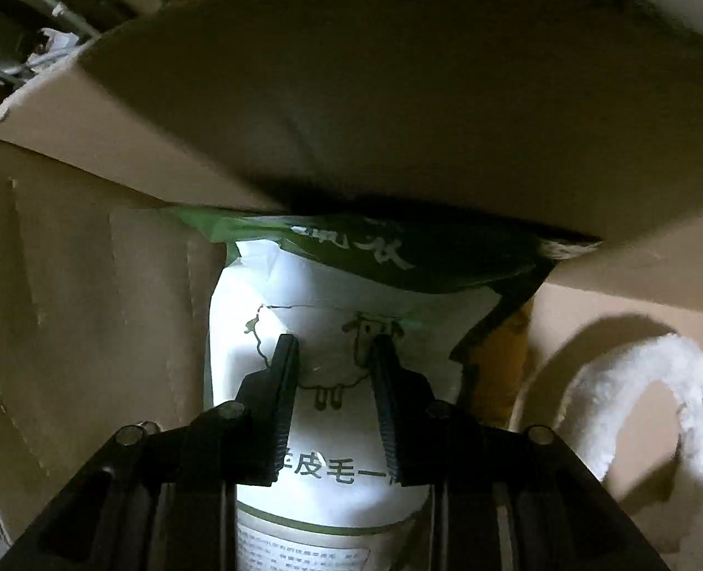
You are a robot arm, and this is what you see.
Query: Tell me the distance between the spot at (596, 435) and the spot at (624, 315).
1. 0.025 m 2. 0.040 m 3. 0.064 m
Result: 3
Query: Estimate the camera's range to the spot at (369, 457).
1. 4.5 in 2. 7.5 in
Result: 1
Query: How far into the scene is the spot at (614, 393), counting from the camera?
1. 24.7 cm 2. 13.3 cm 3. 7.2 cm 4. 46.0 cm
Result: 2
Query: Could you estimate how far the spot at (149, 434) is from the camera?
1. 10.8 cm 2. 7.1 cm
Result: 2
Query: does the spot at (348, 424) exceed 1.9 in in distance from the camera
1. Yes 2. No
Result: 1
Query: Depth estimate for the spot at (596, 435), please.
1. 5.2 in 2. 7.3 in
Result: 1
